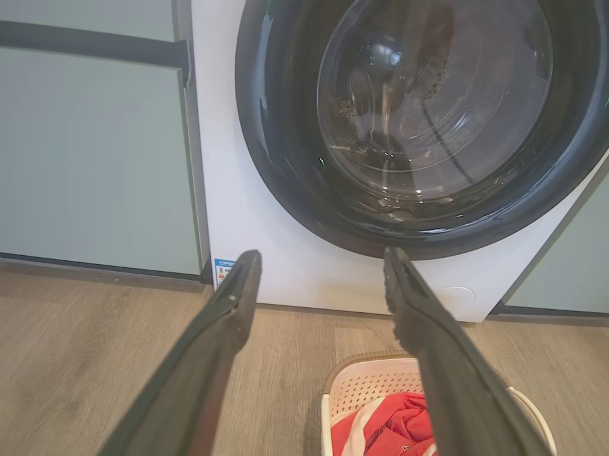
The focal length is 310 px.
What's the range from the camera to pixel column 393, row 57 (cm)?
It's roughly 37.3 cm from the lens.
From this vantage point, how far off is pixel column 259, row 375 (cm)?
Around 58.2 cm.
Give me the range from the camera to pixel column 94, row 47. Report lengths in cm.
Its depth is about 37.8 cm.
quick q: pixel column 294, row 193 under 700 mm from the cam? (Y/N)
Y.
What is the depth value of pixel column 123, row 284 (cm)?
Somewhere near 71.8 cm.
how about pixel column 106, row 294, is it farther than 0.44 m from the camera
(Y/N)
Y.
